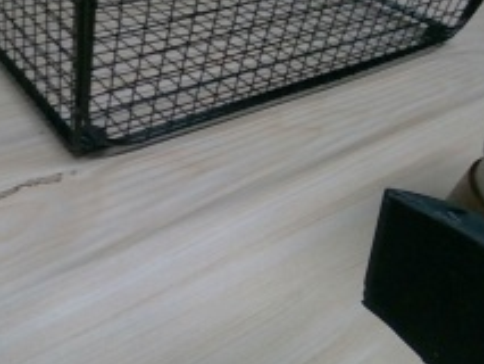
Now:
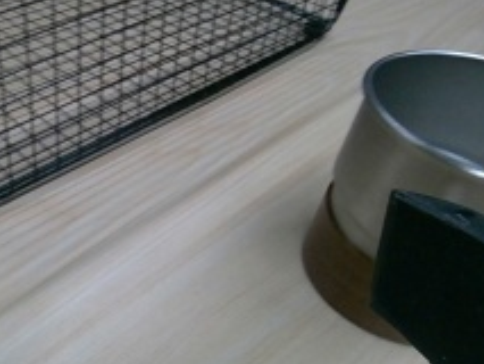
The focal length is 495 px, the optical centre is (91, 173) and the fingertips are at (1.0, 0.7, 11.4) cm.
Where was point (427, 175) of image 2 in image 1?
out of view
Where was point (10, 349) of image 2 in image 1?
[147, 272]
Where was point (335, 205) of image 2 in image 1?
[479, 182]
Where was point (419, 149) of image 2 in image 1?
out of view
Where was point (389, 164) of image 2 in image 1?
out of view
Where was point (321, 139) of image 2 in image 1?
[444, 135]
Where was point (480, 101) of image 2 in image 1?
out of view
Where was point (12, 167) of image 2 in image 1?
[146, 116]
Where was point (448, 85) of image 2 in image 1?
out of view
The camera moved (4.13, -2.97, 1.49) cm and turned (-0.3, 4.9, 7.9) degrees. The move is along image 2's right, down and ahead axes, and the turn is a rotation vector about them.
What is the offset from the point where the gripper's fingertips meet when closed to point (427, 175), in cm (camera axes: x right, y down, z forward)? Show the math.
Same point in image 1: out of view, so can't triangulate
Estimated depth ≈ 13.9 cm
Right of the camera ≈ 9.6 cm
Down from the camera ≈ 0.0 cm
From the fingertips = (right, down, depth) − fingertips = (9.6, 0.0, 13.9) − (1.0, 0.7, 11.4) = (8.6, -0.7, 2.5) cm
If I closed now, would that point be between the fingertips? no
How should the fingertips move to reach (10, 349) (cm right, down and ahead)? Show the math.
Same point in image 1: (147, 272)
Lens distortion: small
Corrected for the turn = (147, 272) rotated by (0.3, -4.9, -7.9) degrees = (117, 263)
Disparity in x = 117 − 10 = 107 px
Pixels from centre = 117 − 91 = 26 px
Depth = (focal length × move right − pixels from centre × move ahead) / disparity = (495 × 4.13 − 26 × 1.49) / 107 = (2044.35 − 38.74) / 107 = 2005.61 / 107 = 18.7 cm
Right of the camera = (x − centre x) × depth / focal length = (10 − 91) × 18.7 / 495 = -3.1 cm
Down from the camera = (y − centre y) × depth / focal length = (349 − 173) × 18.7 / 495 = 6.6 cm
From the fingertips = (right, down, depth) − fingertips = (-3.1, 6.6, 18.7) − (1.0, 0.7, 11.4) = (-4.1, 5.9, 7.3) cm
If I closed now, would that point be between the fingertips? no
